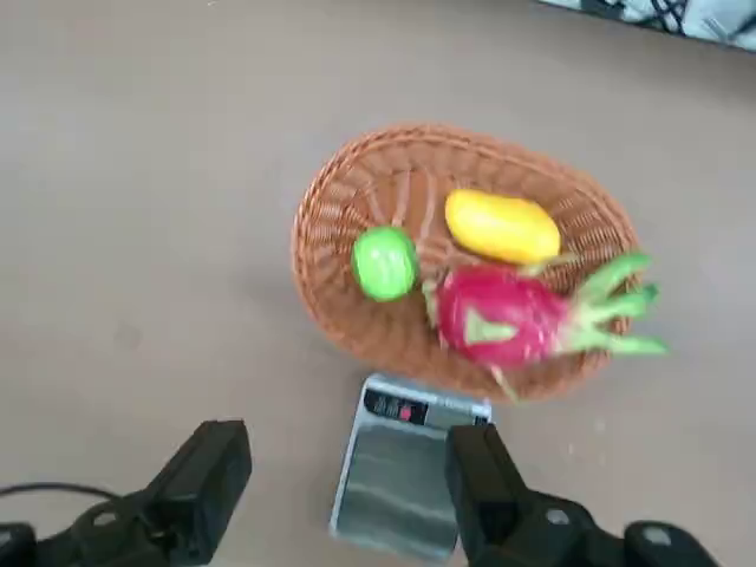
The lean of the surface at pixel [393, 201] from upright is 86 deg.
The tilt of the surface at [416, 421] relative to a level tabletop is 1 deg.
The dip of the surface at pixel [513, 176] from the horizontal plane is 62 deg.
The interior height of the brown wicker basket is 5.8 cm.
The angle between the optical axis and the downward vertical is 6 deg.
